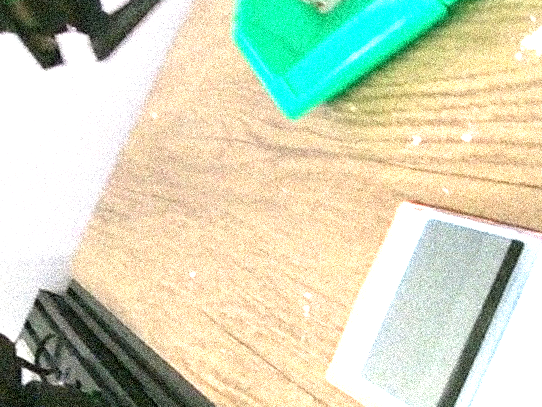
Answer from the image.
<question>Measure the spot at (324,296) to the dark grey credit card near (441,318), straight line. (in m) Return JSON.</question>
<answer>{"result_m": 0.09}</answer>
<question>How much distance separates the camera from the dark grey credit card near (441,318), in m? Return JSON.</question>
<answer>{"result_m": 0.27}</answer>
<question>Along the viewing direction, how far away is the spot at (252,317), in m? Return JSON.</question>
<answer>{"result_m": 0.39}</answer>
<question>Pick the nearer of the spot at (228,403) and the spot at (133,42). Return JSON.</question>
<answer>{"result": "spot at (228,403)"}</answer>
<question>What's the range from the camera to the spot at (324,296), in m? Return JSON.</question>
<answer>{"result_m": 0.34}</answer>
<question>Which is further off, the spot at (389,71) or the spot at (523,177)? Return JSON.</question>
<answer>{"result": "spot at (389,71)"}</answer>
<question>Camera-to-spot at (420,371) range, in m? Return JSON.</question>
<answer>{"result_m": 0.26}</answer>
